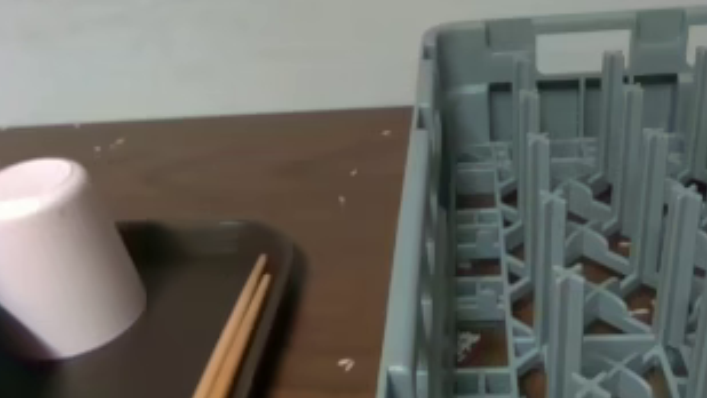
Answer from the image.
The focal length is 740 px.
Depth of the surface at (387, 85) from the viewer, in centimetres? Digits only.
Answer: 60
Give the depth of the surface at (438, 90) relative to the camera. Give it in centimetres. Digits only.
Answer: 42
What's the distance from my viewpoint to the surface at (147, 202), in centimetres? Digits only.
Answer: 52
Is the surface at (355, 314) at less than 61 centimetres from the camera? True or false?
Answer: True.
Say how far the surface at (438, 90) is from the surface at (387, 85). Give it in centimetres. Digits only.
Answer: 19
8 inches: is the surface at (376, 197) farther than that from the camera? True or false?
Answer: True.
